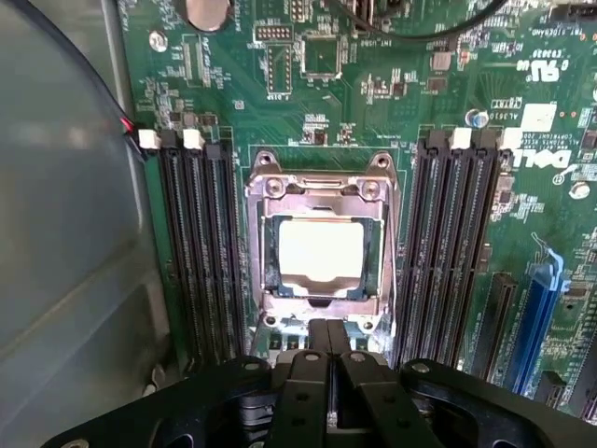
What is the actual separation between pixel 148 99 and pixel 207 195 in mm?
53

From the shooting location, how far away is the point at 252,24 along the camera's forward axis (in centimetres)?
15.9

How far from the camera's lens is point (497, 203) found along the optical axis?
180 millimetres

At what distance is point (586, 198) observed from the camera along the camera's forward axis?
0.572ft

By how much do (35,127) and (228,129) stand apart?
0.079 metres

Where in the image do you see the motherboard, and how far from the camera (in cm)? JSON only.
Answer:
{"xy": [401, 116], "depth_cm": 16.8}

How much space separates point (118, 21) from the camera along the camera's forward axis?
0.533 feet

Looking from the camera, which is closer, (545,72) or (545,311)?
(545,72)

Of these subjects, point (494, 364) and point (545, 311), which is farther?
point (494, 364)

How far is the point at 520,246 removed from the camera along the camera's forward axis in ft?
0.615

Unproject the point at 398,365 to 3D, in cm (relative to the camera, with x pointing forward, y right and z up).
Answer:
(21.9, 6.0, -8.2)

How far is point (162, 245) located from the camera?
0.674 ft

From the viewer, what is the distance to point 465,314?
202 mm

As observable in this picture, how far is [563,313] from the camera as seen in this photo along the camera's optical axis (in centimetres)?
20.0

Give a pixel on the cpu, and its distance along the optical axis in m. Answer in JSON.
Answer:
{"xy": [319, 250], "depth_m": 0.189}

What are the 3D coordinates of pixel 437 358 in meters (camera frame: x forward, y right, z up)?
(0.215, 0.083, -0.077)

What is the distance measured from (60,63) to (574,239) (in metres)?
0.241

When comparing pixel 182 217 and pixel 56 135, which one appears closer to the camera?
pixel 56 135

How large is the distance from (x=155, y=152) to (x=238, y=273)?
78 mm
